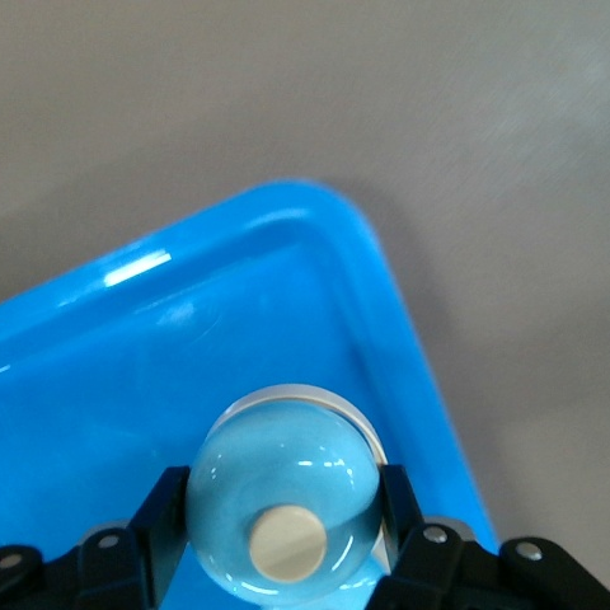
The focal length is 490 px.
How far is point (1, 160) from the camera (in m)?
0.232
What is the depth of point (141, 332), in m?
0.229
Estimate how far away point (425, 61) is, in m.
0.201
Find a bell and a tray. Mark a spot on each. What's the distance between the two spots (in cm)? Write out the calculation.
Bell: at (280, 511), depth ≈ 11.9 cm
Tray: at (408, 331), depth ≈ 18.4 cm
Difference in the image plane ≈ 5.9 cm
Depth difference = 18.4 - 11.9 = 6.5 cm
Total distance = √(difference in the image plane² + depth difference²) = √(5.9² + 6.5²) = 8.8 cm
